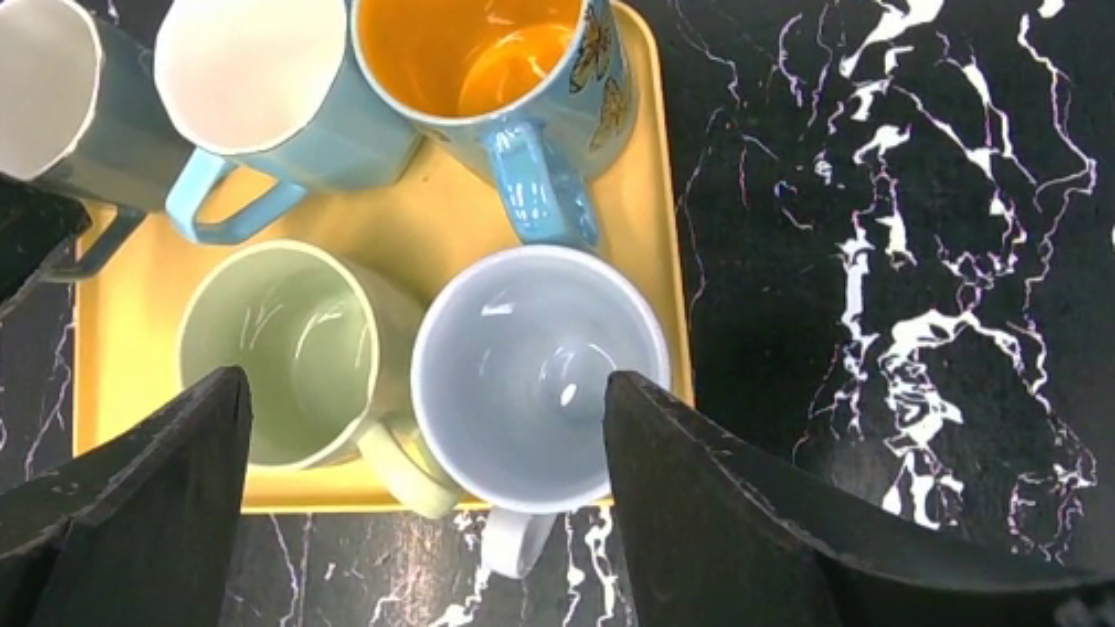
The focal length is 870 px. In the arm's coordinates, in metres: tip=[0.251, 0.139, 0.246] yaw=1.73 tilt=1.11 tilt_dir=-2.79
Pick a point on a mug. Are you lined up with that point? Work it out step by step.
Mug: at (482, 16)
Where the gripper would land if lowered straight down: (635, 427)
Gap right in the image: about -0.047 m
Gap up in the image: about 0.171 m
Image right, in the arm's axes = (cos(yaw), sin(yaw)) = (cos(1.73), sin(1.73)) = (-0.159, 0.987)
Image up, in the arm's axes = (-sin(yaw), cos(yaw)) = (-0.987, -0.159)
Move = gap right * image right + gap up * image up = -0.047 * (-0.159, 0.987) + 0.171 * (-0.987, -0.159) = (-0.161, -0.074) m
Target = tip + move = (0.251, 0.139) + (-0.161, -0.074) = (0.090, 0.065) m
Distance to move = sqrt((-0.161)^2 + (-0.074)^2) = 0.177 m
Lined up (within 0.02 m)? 0.177 >= 0.02, so no
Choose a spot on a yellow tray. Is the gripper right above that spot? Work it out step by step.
Yellow tray: at (442, 215)
Where the gripper would land if lowered straight down: (635, 427)
Gap right in the image: about -0.081 m
Gap up in the image: about 0.098 m
Image right, in the arm's axes = (cos(yaw), sin(yaw)) = (cos(1.73), sin(1.73)) = (-0.159, 0.987)
Image up, in the arm's axes = (-sin(yaw), cos(yaw)) = (-0.987, -0.159)
Move = gap right * image right + gap up * image up = -0.081 * (-0.159, 0.987) + 0.098 * (-0.987, -0.159) = (-0.084, -0.096) m
Target = tip + move = (0.251, 0.139) + (-0.084, -0.096) = (0.167, 0.043) m
Distance to move = sqrt((-0.084)^2 + (-0.096)^2) = 0.128 m
Lined up (within 0.02 m)? 0.128 >= 0.02, so no
